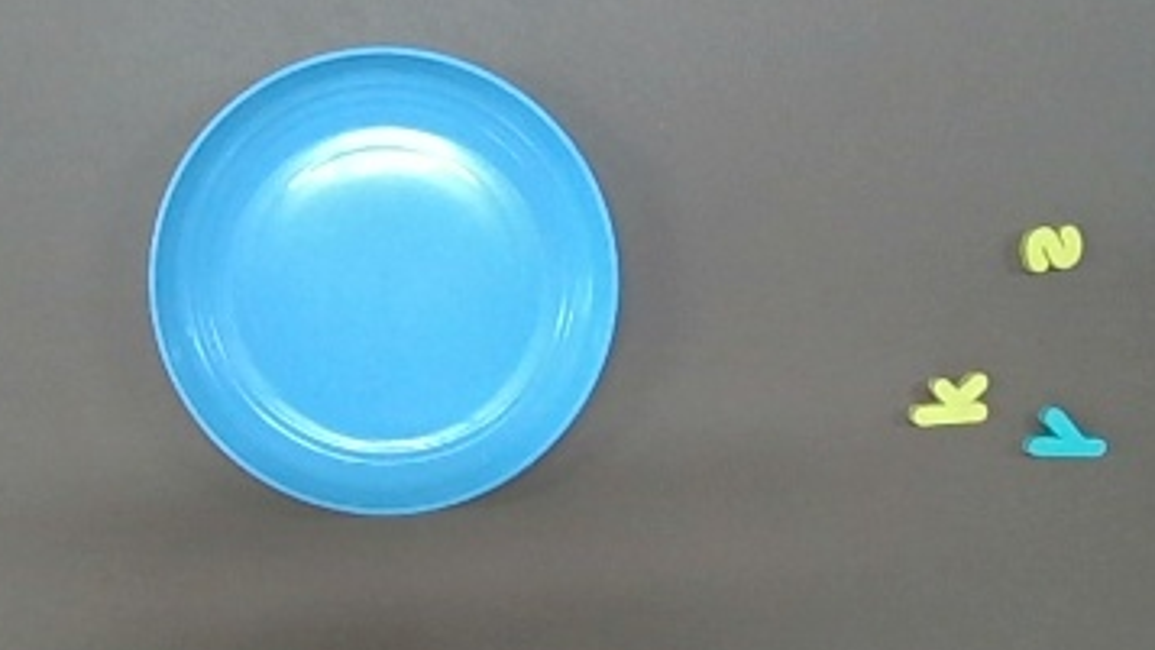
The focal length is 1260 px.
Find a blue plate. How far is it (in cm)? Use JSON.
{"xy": [386, 257], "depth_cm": 54.3}
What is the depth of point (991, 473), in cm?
56.5
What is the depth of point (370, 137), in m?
0.536
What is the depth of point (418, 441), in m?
0.551
